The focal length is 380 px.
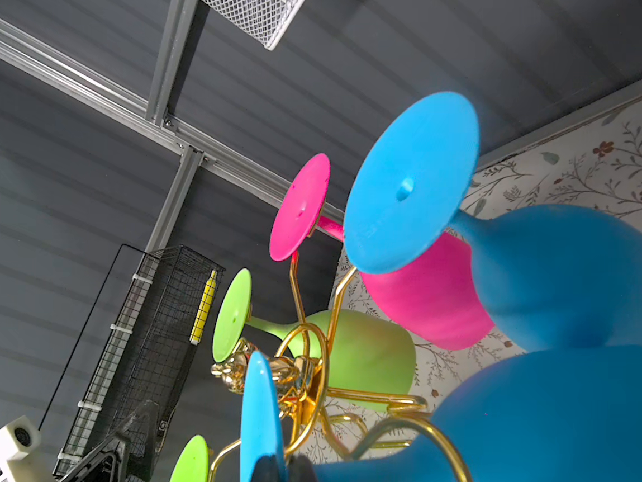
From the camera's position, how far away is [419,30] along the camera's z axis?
471mm

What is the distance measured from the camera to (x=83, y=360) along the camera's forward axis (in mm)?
596

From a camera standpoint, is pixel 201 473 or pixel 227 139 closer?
pixel 201 473

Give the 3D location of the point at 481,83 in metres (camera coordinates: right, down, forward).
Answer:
(0.202, -0.187, 0.517)

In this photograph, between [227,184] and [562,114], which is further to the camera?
[227,184]

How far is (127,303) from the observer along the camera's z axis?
24.87 inches

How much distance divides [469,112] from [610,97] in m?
0.441

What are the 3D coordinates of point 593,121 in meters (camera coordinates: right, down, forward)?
(0.311, -0.128, 0.477)

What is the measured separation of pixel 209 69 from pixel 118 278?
377mm

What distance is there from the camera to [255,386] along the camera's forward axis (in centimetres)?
11.4

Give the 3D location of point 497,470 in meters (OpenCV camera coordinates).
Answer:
(0.059, 0.073, 0.130)

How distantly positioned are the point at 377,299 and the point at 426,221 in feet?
0.531

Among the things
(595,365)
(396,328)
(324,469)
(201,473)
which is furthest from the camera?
(396,328)

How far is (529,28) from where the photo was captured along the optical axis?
1.457ft

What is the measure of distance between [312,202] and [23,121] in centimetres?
66.6

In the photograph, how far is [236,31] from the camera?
527 millimetres

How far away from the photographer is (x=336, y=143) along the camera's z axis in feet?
2.276

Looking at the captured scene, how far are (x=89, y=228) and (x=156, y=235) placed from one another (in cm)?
11.5

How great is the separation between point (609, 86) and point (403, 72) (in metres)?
0.234

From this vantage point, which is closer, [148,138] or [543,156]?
[543,156]

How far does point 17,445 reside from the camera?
292 millimetres

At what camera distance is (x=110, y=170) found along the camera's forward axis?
0.685m

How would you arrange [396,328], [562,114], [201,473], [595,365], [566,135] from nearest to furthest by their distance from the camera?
[595,365] → [201,473] → [396,328] → [566,135] → [562,114]
